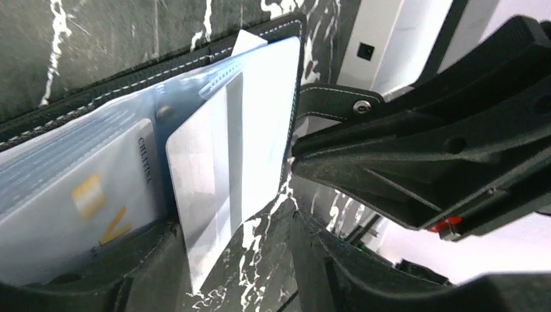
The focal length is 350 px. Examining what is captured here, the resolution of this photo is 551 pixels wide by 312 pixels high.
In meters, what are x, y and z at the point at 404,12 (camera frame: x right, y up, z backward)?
(0.070, 0.078, -0.198)

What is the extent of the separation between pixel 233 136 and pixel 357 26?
0.113 meters

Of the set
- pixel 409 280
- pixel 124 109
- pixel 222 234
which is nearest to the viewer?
pixel 409 280

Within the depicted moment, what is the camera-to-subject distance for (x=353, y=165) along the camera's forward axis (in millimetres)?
183

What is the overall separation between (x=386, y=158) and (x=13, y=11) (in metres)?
0.153

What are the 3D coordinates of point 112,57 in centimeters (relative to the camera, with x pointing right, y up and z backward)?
(-4.6, 2.7, -9.4)

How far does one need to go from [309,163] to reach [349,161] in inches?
0.83

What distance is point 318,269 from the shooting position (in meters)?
0.097

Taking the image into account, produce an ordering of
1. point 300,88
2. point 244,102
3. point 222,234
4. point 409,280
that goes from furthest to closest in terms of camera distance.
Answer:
point 300,88 > point 222,234 > point 244,102 > point 409,280

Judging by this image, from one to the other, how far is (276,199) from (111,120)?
0.494ft

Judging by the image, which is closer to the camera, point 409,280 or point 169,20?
point 409,280

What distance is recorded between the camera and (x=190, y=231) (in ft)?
0.436

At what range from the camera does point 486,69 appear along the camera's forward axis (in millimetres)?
162

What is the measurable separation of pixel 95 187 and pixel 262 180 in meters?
0.102

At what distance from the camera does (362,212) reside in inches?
19.71

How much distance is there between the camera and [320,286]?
9.4cm

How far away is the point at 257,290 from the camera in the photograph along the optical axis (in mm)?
289

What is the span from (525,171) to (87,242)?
17.2 cm

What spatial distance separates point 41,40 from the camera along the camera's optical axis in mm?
77

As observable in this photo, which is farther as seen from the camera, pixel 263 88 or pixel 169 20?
pixel 263 88

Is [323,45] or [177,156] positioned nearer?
[177,156]

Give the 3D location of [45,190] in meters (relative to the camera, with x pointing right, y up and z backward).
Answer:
(-0.055, -0.008, -0.077)

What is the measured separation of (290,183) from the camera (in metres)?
0.238
